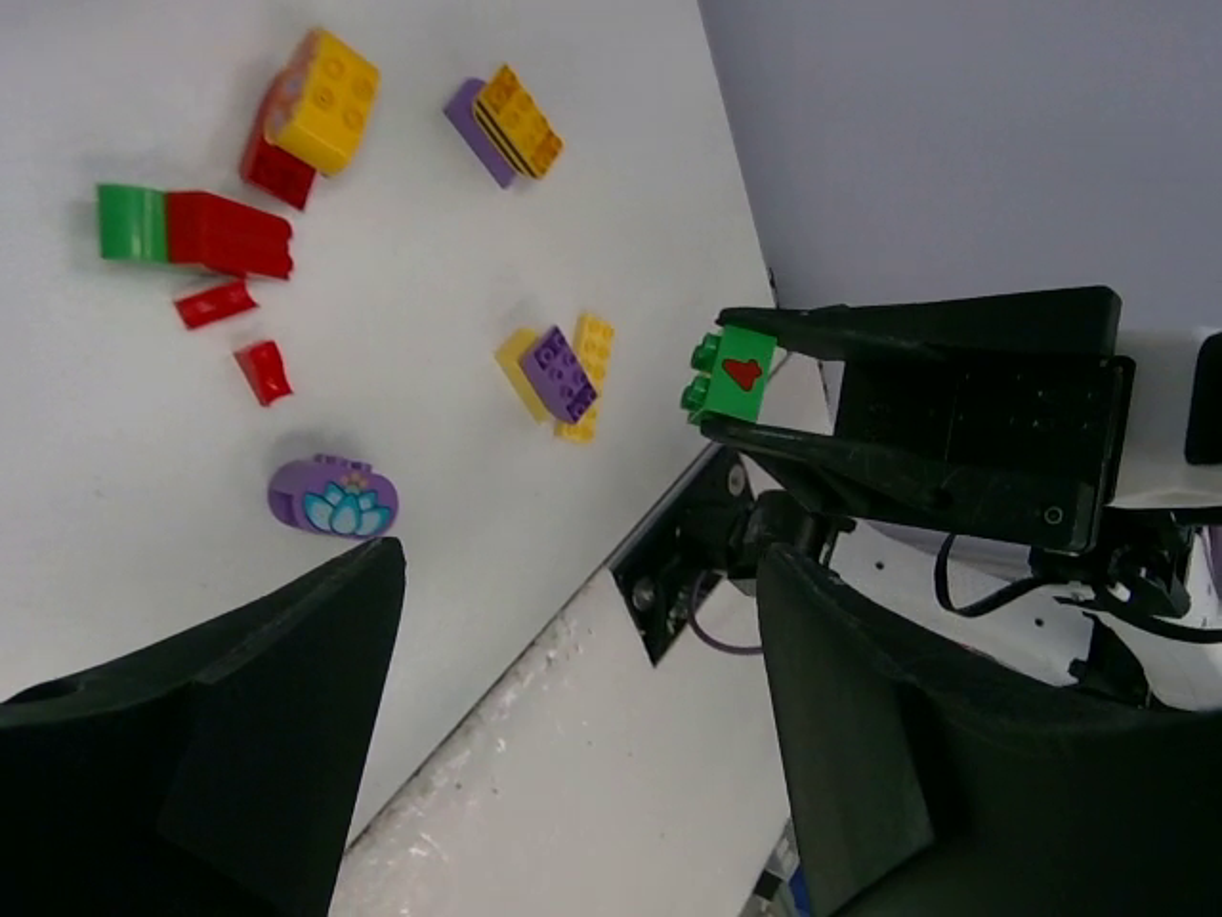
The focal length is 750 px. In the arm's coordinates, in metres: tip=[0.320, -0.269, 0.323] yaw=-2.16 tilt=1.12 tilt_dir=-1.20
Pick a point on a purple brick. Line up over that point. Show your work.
Purple brick: at (554, 371)
Going straight down, the gripper lands at: (104, 480)
Gap right in the image ~ 0.247 m
Gap up in the image ~ 0.063 m
Image right, in the arm's axes = (cos(yaw), sin(yaw)) = (cos(-2.16), sin(-2.16)) = (-0.556, -0.831)
Image up, in the arm's axes = (-sin(yaw), cos(yaw)) = (0.831, -0.556)
Move = gap right * image right + gap up * image up = 0.247 * (-0.556, -0.831) + 0.063 * (0.831, -0.556) = (-0.085, -0.240) m
Target = tip + move = (0.320, -0.269) + (-0.085, -0.240) = (0.235, -0.509) m
Length of the move = sqrt((-0.085)**2 + (-0.240)**2) = 0.255 m
Lined up to begin with (within 0.02 m)? 0.255 >= 0.02, so no
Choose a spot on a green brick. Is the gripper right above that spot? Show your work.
Green brick: at (128, 211)
Going straight down, the gripper lands at: (104, 480)
Gap right in the image ~ 0.002 m
Gap up in the image ~ 0.117 m
Image right, in the arm's axes = (cos(yaw), sin(yaw)) = (cos(-2.16), sin(-2.16)) = (-0.556, -0.831)
Image up, in the arm's axes = (-sin(yaw), cos(yaw)) = (0.831, -0.556)
Move = gap right * image right + gap up * image up = 0.002 * (-0.556, -0.831) + 0.117 * (0.831, -0.556) = (0.096, -0.067) m
Target = tip + move = (0.320, -0.269) + (0.096, -0.067) = (0.416, -0.336) m
Length of the move = sqrt(0.096**2 + (-0.067)**2) = 0.117 m
Lined up (within 0.02 m)? 0.117 >= 0.02, so no
